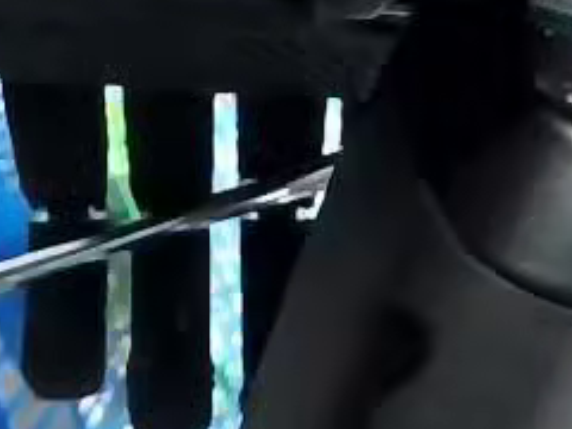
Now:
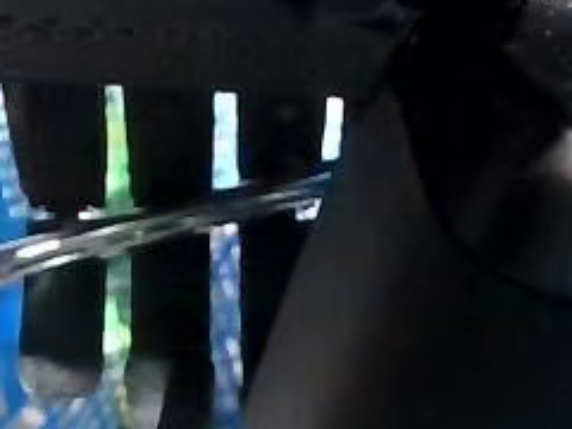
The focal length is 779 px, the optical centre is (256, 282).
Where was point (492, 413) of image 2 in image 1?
on the gripper
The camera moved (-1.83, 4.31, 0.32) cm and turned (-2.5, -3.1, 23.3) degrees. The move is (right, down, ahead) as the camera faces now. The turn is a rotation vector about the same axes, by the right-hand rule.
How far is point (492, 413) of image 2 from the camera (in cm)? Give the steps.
In image 1: it moves with the camera, so can't triangulate
Depth by eye ~ 6.8 cm
